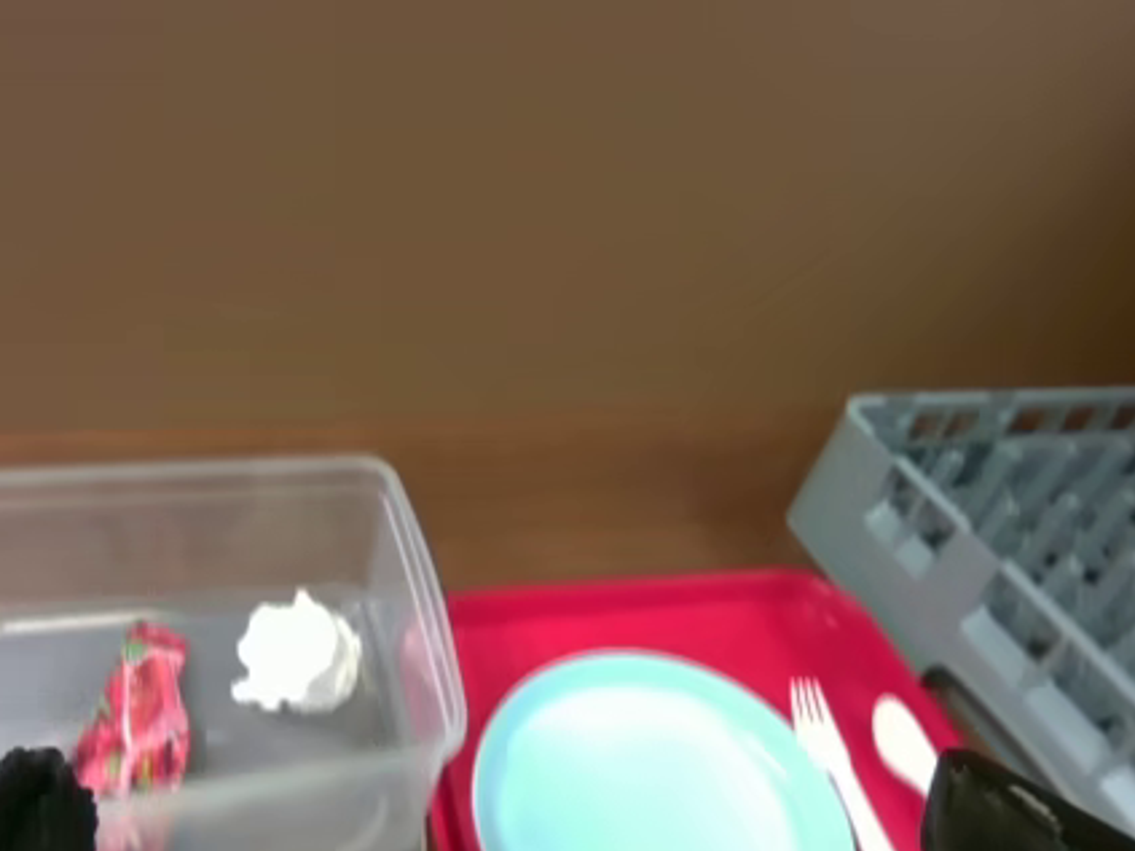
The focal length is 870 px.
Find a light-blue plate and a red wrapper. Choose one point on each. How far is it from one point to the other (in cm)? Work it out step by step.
Light-blue plate: pixel (664, 833), depth ≈ 41.9 cm
Red wrapper: pixel (135, 747), depth ≈ 40.0 cm
Offset across the image ≈ 25.1 cm
Depth offset = 41.9 - 40.0 = 1.9 cm
Distance = √(offset across the image² + depth offset²) = √(25.1² + 1.9²) = 25.2 cm
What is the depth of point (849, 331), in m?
0.733
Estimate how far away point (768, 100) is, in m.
0.583
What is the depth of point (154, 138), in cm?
49.5
